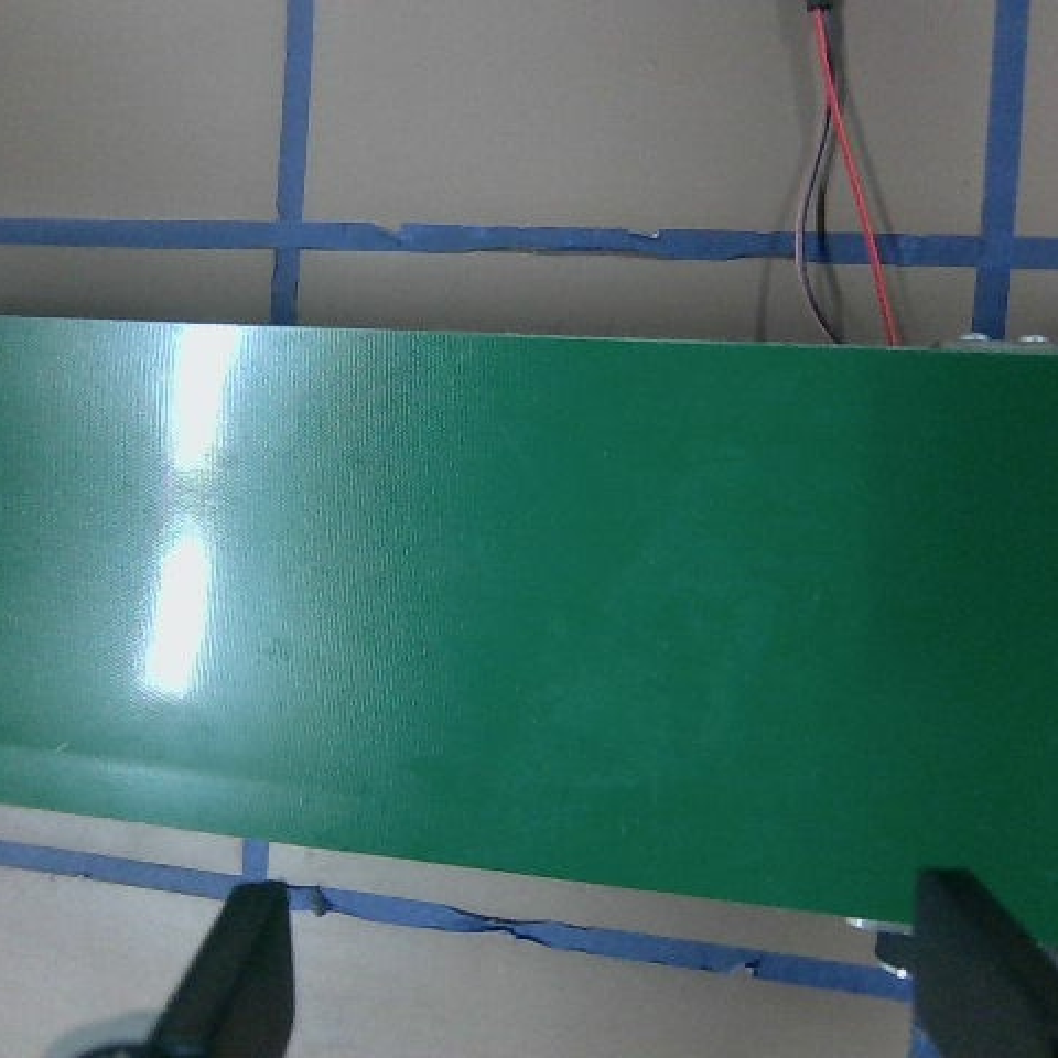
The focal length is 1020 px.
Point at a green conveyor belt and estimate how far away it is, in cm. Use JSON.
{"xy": [743, 622], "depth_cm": 27.2}
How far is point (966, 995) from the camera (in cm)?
12.8
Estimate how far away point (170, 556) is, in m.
0.30
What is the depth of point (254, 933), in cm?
12.9
